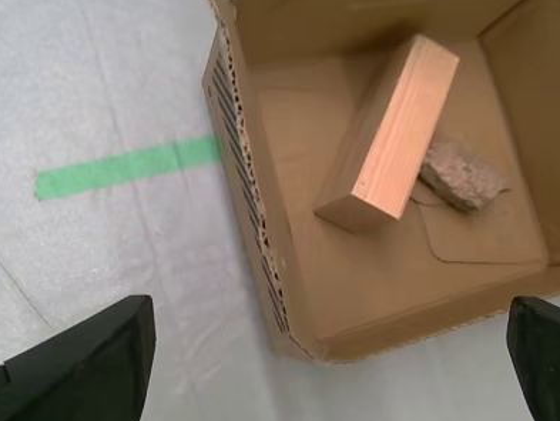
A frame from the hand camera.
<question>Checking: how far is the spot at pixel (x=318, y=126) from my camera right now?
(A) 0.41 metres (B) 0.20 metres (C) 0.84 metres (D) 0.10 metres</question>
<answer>(A) 0.41 metres</answer>
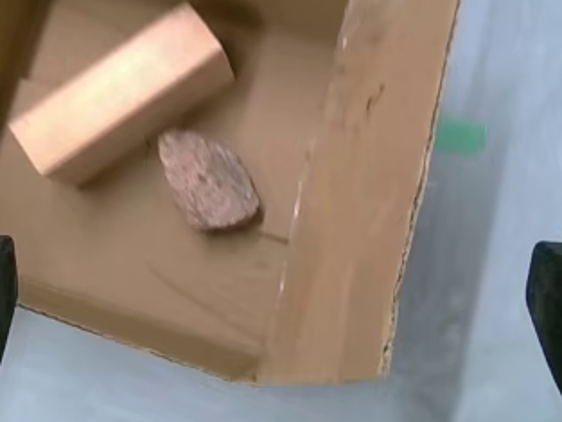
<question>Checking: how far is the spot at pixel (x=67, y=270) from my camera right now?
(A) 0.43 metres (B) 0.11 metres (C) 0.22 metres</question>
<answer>(A) 0.43 metres</answer>
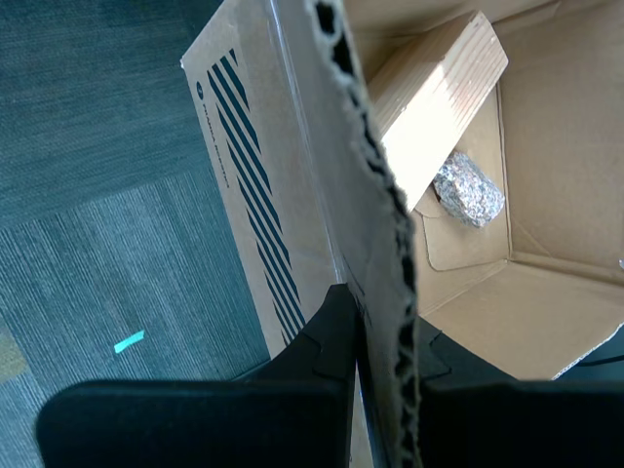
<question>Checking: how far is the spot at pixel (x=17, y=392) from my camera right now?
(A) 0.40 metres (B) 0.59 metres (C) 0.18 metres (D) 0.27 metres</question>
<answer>(D) 0.27 metres</answer>
